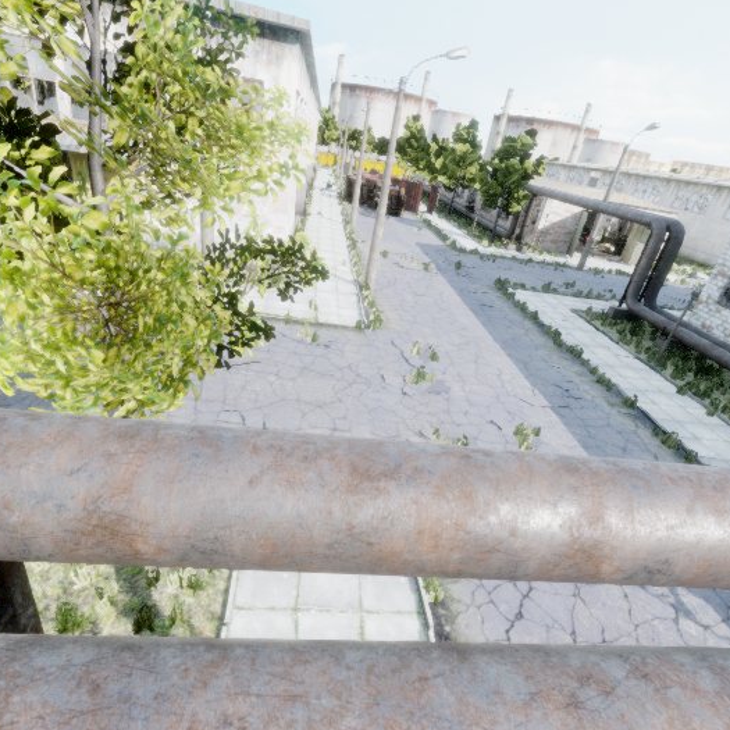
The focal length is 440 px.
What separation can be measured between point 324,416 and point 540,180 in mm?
48002

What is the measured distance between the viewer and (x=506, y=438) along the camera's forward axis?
12111 mm

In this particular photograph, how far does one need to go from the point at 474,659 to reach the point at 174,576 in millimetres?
6861

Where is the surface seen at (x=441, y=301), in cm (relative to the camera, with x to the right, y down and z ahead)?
(384, -321, 2253)

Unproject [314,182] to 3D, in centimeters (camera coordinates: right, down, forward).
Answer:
(-714, -2577, 6356)

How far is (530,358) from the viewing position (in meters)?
17.6

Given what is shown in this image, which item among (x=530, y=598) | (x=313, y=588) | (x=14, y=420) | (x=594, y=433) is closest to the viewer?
(x=14, y=420)

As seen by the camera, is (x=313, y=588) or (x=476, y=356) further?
(x=476, y=356)

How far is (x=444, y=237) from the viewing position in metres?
38.9

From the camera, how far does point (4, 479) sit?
1537 mm

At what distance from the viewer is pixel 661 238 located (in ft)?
72.3

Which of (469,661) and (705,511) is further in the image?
(705,511)

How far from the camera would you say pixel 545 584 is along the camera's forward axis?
7.99 m

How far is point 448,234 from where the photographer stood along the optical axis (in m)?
41.6

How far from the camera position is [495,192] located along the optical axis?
1502 inches

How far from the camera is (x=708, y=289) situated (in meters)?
23.9

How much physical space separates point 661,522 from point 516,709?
124 centimetres

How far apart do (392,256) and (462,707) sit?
29440mm

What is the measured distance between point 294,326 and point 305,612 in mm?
11382

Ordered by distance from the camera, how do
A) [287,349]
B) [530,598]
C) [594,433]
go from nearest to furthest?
[530,598] < [594,433] < [287,349]

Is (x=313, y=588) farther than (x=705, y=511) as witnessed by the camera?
Yes

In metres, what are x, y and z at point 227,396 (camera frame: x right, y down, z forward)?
(-3.67, 0.86, 11.78)

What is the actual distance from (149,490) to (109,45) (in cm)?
2255
